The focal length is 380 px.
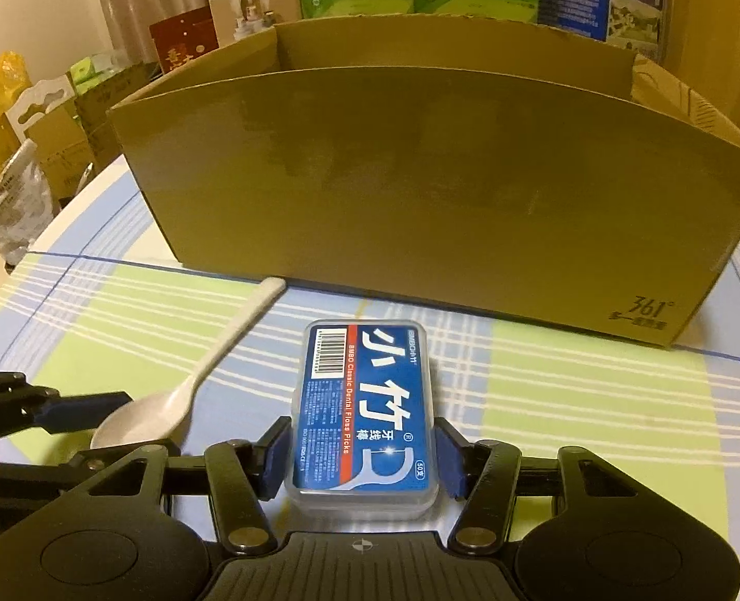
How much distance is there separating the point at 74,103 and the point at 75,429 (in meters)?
1.067

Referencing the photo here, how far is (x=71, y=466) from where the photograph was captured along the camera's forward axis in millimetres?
104

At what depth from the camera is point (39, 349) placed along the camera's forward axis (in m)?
0.219

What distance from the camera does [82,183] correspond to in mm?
857

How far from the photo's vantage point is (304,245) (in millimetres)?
209

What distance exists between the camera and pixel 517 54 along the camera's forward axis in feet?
0.855

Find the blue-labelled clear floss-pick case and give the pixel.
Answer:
[366,410]

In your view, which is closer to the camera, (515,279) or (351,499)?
(351,499)

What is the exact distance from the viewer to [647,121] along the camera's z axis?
0.103m

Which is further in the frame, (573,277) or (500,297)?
(500,297)

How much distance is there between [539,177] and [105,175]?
51.0cm

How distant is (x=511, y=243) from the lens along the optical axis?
167 mm

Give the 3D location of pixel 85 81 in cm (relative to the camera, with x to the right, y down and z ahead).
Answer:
(-97.8, -79.8, 91.7)

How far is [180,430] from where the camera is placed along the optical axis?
0.174 metres

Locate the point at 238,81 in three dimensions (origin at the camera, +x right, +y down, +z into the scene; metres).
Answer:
(-0.055, -0.095, 0.141)

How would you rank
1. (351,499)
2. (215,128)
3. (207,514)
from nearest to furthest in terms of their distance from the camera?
(351,499), (207,514), (215,128)

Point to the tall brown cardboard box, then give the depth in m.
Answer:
(441, 182), 0.155 m

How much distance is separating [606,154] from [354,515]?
0.164 m

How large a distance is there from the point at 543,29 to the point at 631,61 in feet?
0.260
